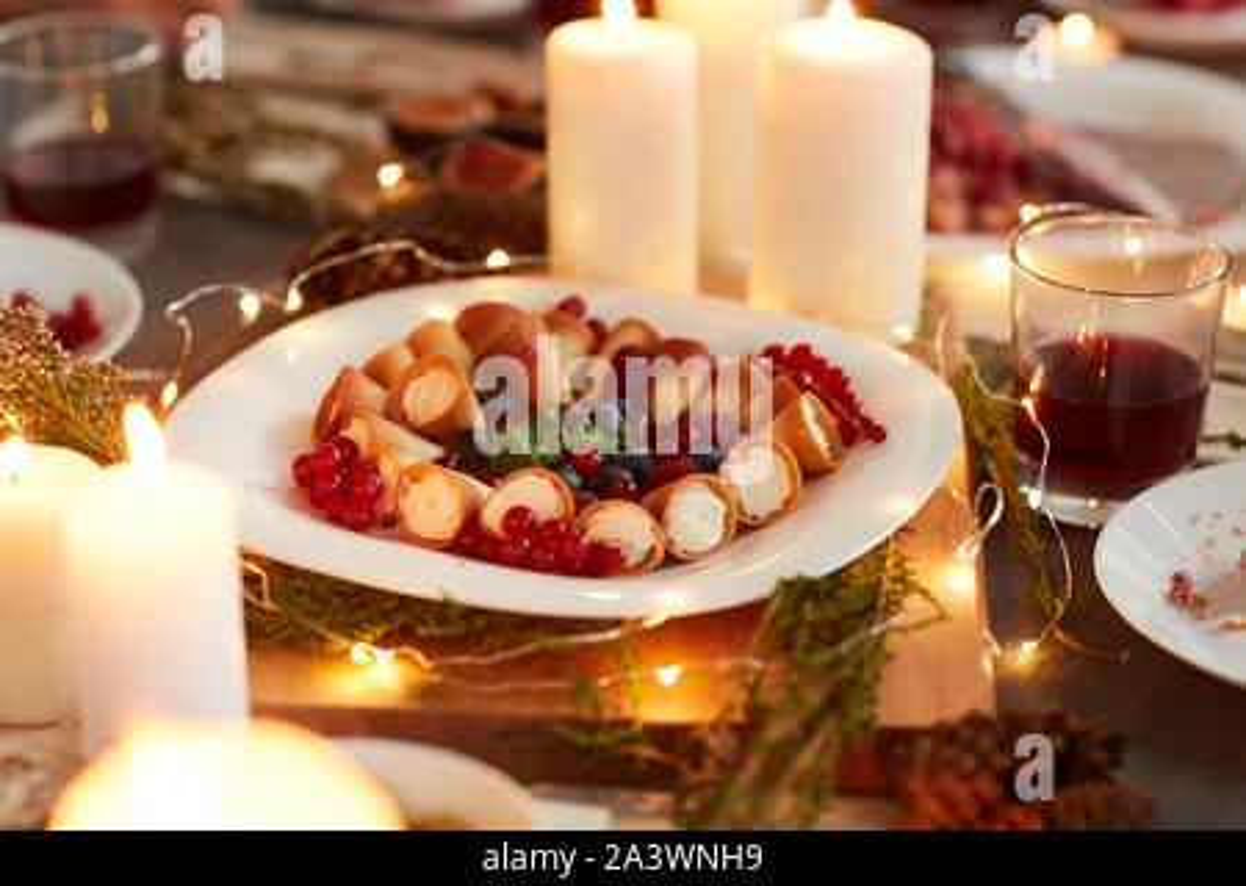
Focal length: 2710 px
For the white pillar candle at 153,591, the width is 5.2 cm.
The glass of red wine at 1111,355 is approximately 7.6 cm in width.
In the comparison of the pine cone at 989,771 and the glass of red wine at 1111,355, the larger is the glass of red wine.
Seen from the camera, the pine cone at 989,771 lies at a depth of 88.0 cm.
Of the two, the white pillar candle at 153,591 and the glass of red wine at 1111,355, the farther is the glass of red wine.
